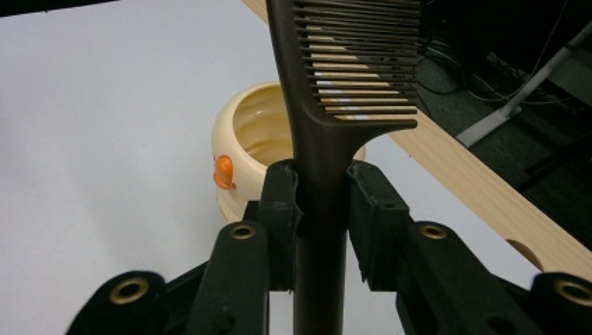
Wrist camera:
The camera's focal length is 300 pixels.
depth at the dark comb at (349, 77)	9.4 cm.
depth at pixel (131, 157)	27.6 cm.
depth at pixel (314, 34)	9.1 cm.
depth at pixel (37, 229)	22.7 cm.
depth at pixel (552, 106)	155.4 cm.
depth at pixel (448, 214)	28.9 cm.
